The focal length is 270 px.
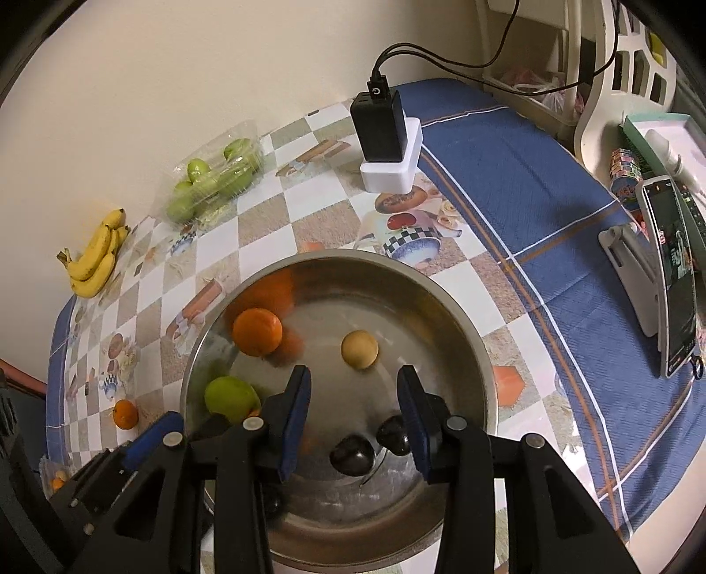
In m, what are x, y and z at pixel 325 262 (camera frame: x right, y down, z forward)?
(-0.020, -0.031, 0.202)

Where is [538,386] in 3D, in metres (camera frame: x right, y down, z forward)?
(0.130, 0.057, 0.149)

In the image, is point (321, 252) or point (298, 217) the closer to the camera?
point (321, 252)

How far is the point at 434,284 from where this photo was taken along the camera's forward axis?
16.9 cm

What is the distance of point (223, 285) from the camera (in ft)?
0.864

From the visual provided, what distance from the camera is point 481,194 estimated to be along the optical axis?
0.743ft

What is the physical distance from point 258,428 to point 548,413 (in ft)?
0.594

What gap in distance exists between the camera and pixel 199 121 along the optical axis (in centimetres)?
32.9

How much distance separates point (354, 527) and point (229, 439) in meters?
0.143

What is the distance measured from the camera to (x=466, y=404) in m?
0.148

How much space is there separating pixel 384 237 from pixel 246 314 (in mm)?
133

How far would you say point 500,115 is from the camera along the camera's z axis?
0.901 feet

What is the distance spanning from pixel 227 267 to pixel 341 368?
0.571 feet

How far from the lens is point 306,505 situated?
0.158 metres

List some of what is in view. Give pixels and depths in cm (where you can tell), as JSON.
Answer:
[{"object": "steel bowl", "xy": [468, 327], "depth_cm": 15.1}, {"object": "stand", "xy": [637, 282]}, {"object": "small tan fruit", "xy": [360, 350], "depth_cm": 17.6}]

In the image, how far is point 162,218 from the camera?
30.0 centimetres

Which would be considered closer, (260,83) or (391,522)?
(391,522)

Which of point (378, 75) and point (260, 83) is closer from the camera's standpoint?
point (378, 75)
